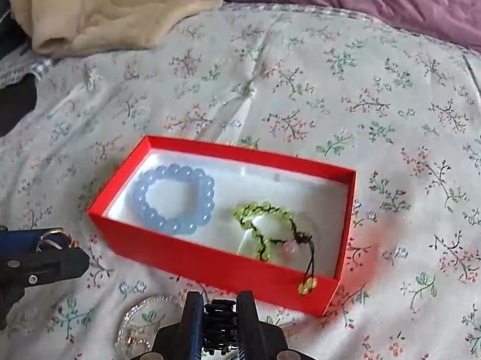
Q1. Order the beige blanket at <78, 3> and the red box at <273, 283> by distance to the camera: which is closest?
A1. The red box.

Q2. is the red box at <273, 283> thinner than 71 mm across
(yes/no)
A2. No.

